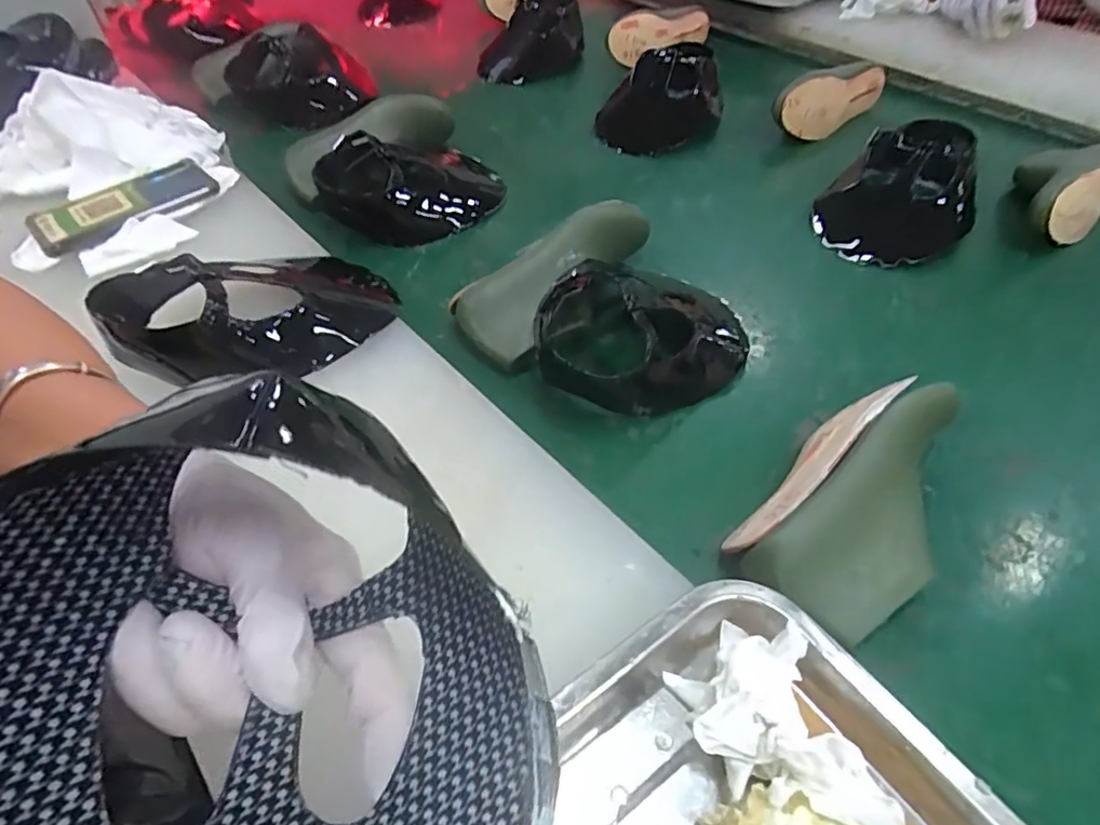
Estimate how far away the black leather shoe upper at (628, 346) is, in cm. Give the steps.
Edge pixels: (533, 338), (748, 338)
Real span ≈ 17.9 cm
Span in pixels = 748 - 533 = 215 px
Focal length ≈ 620 px
Depth = focal length × real span / span in pixels = 620 × 17.9 / 215 = 51.6 cm
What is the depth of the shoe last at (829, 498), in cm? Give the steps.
Edge pixels: (954, 385), (780, 593)
Real span ≈ 17.3 cm
Span in pixels = √((954 - 780)² + (593 - 385)²) = 271 px
Depth = focal length × real span / span in pixels = 620 × 17.3 / 271 = 39.6 cm
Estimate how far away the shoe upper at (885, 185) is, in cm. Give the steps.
Edge pixels: (811, 207), (975, 207)
Real span ≈ 16.6 cm
Span in pixels = 975 - 811 = 164 px
Depth = focal length × real span / span in pixels = 620 × 16.6 / 164 = 62.8 cm
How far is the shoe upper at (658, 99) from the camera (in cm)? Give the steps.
Edge pixels: (596, 114), (722, 114)
Real span ≈ 16.3 cm
Span in pixels = 722 - 596 = 126 px
Depth = focal length × real span / span in pixels = 620 × 16.3 / 126 = 80.2 cm
